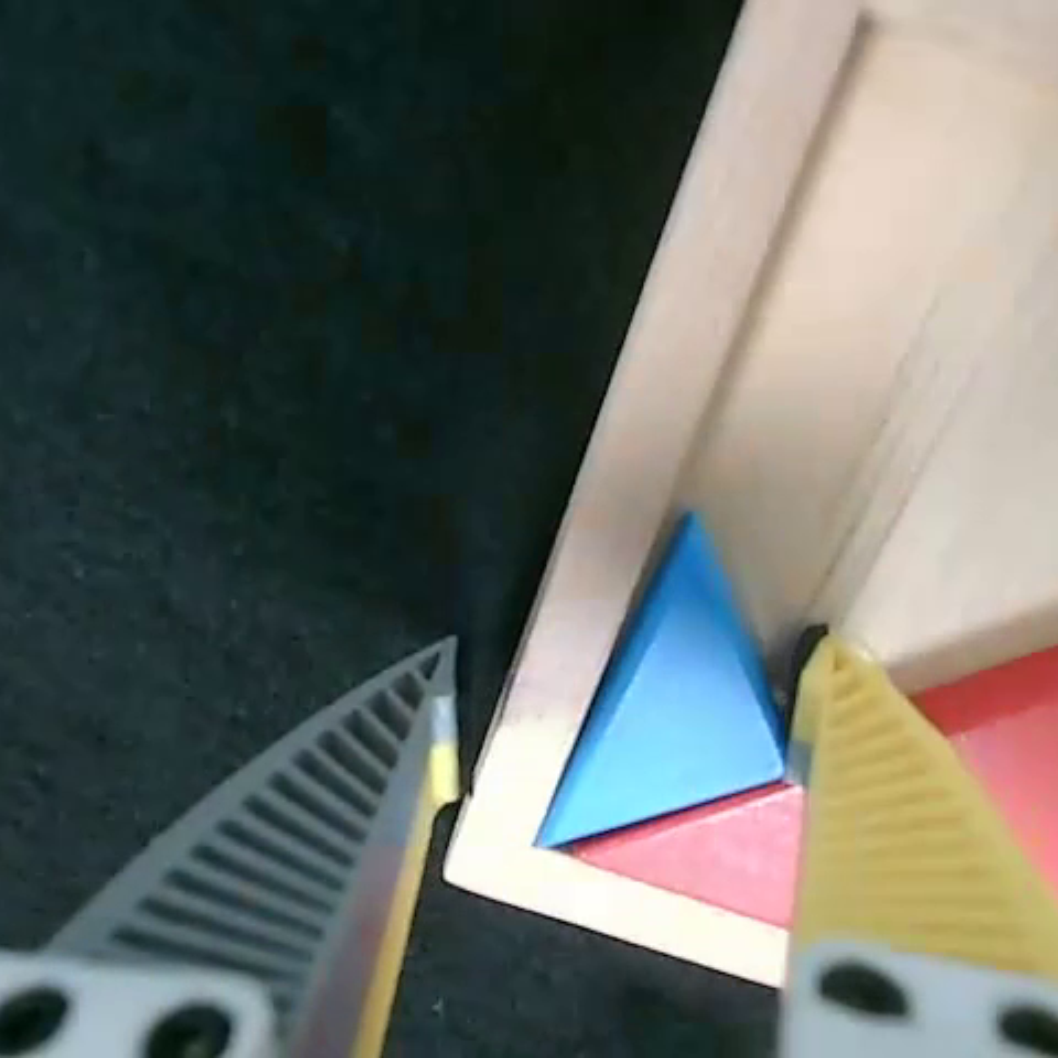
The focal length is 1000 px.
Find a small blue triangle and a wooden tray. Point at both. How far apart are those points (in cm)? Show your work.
Small blue triangle: at (682, 732), depth ≈ 11.8 cm
Wooden tray: at (931, 364), depth ≈ 10.1 cm
Offset across the image ≈ 4.6 cm
Depth offset = 11.8 - 10.1 = 1.7 cm
Distance = √(offset across the image² + depth offset²) = √(4.6² + 1.7²) = 4.9 cm
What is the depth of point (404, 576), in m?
0.115
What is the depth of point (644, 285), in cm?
10.0
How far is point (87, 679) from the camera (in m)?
0.124
